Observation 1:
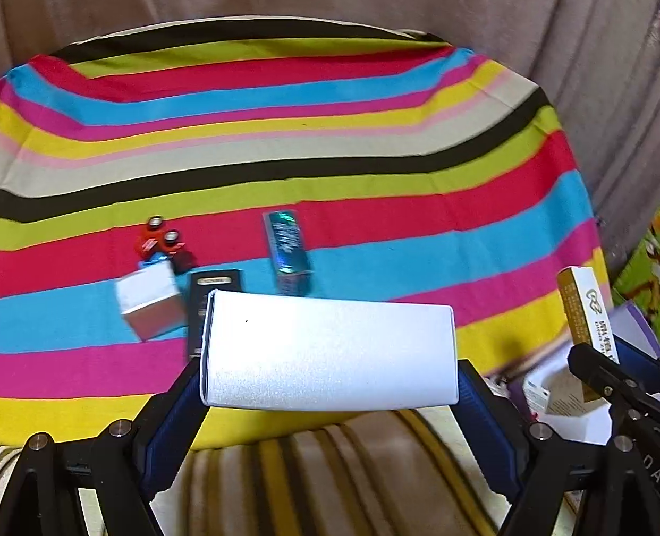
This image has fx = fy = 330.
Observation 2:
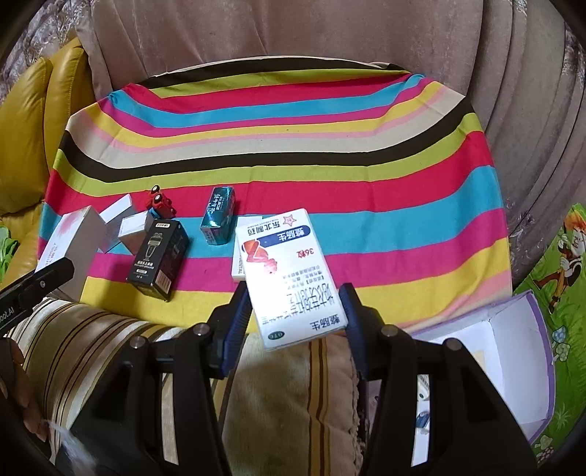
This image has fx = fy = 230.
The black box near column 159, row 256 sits 19.6 cm from the camera.
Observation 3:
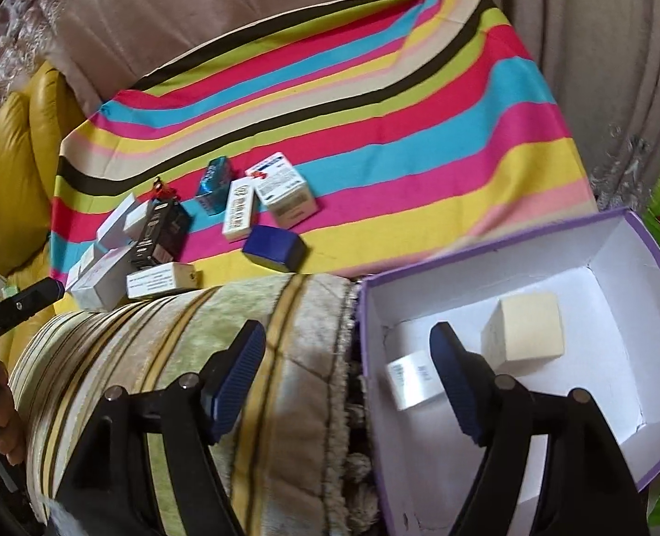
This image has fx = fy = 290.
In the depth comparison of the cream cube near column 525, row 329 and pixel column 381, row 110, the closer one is the cream cube near column 525, row 329.
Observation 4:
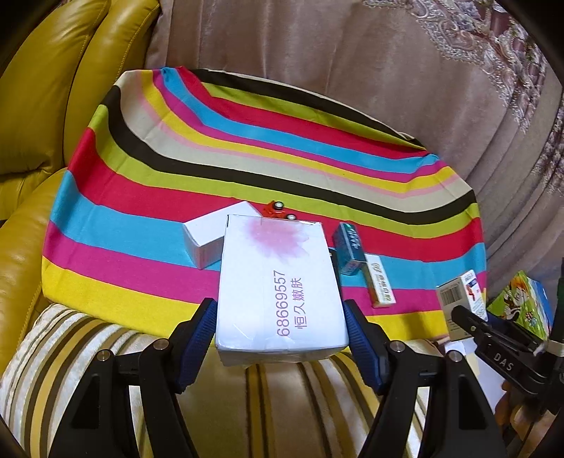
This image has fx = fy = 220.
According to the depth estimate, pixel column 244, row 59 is 42.1 cm from the camera.
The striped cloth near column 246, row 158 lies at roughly 41.1 cm from the camera.
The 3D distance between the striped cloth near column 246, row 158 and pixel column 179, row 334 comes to 39.4 cm.
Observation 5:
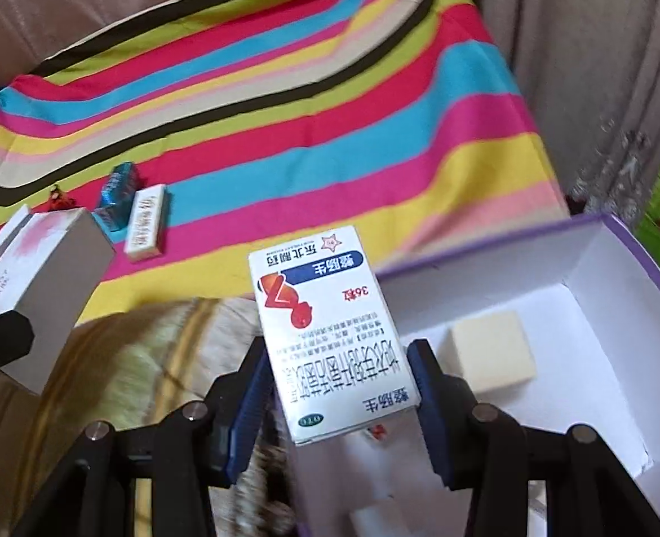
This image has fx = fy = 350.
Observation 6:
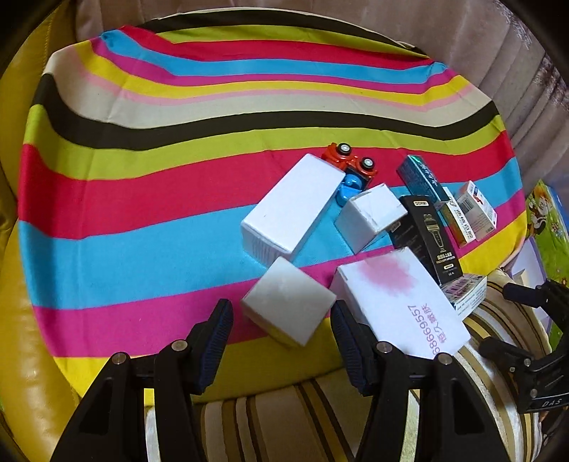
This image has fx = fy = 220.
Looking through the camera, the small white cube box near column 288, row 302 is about 10.8 cm away.
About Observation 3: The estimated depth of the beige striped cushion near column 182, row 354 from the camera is 14.3 cm.
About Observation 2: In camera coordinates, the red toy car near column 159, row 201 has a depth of 25.6 cm.
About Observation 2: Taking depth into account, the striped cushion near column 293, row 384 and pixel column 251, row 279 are 8.6 cm apart.
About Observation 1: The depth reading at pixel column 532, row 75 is 47.4 cm.
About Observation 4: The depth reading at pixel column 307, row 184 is 40.8 cm.
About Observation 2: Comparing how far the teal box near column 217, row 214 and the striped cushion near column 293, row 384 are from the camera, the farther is the teal box.
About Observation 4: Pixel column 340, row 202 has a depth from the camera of 39.8 cm.
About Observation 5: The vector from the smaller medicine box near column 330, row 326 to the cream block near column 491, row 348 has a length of 14.2 cm.
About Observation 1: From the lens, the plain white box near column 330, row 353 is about 9.7 cm away.
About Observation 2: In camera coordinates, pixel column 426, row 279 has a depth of 22.0 cm.
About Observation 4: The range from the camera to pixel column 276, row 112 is 53.3 cm.
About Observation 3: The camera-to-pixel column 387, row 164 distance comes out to 27.5 cm.
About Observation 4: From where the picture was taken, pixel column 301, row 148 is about 52.2 cm away.
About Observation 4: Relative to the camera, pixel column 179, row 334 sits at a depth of 7.9 cm.
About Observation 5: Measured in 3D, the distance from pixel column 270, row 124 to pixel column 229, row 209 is 13.6 cm.
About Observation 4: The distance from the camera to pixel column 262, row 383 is 13.3 cm.
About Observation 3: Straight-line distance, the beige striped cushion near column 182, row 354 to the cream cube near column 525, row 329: 22.7 cm.
